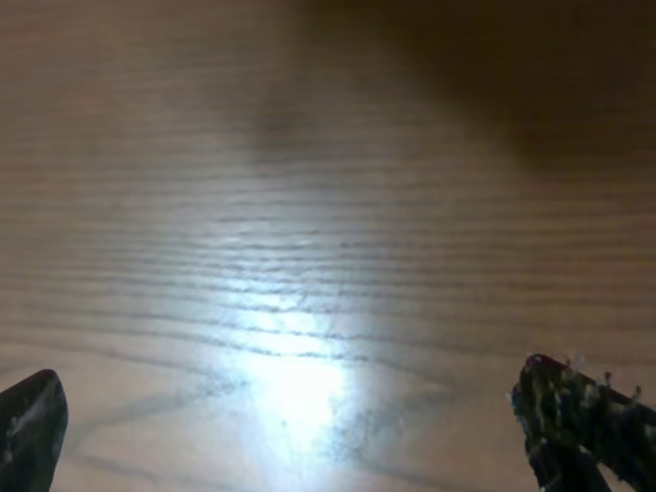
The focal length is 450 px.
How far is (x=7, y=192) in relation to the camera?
16.9cm

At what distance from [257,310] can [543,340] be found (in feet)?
0.36

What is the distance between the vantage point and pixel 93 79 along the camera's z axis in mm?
155

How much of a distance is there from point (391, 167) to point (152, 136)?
0.289ft

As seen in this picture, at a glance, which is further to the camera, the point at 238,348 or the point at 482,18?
the point at 238,348

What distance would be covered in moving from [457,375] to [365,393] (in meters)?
0.04

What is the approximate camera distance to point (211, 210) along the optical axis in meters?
0.17

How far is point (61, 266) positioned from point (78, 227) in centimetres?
2.0

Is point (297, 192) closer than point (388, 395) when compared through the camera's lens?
Yes

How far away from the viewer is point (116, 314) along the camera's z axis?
0.602ft

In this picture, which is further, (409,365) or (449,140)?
(409,365)

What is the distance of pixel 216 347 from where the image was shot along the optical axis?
185 mm

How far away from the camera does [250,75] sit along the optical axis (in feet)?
0.50

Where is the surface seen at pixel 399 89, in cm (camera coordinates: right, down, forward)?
(2.4, -5.2, 15.2)

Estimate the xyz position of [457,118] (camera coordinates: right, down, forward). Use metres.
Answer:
(0.043, -0.043, 0.154)

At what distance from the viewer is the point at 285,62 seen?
0.15 m

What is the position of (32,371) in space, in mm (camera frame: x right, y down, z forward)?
(-138, 59, 195)

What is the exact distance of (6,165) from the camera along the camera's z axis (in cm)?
16.6

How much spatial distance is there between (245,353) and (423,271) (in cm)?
7.9

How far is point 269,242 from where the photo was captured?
0.17 m

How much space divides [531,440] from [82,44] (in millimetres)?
178
